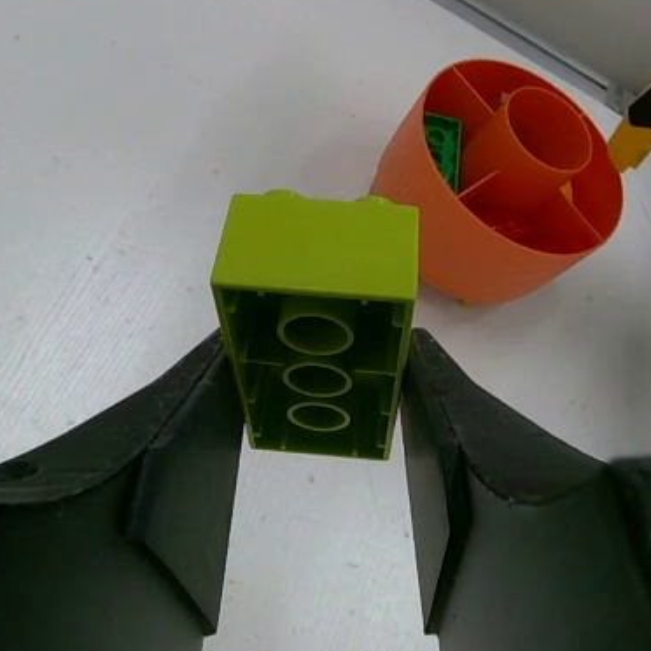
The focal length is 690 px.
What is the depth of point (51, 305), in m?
0.37
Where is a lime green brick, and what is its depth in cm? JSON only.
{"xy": [315, 319], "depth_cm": 12.2}
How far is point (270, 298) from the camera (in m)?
0.12
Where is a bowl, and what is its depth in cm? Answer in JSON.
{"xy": [482, 231], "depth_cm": 39.0}
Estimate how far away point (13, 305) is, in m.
0.36
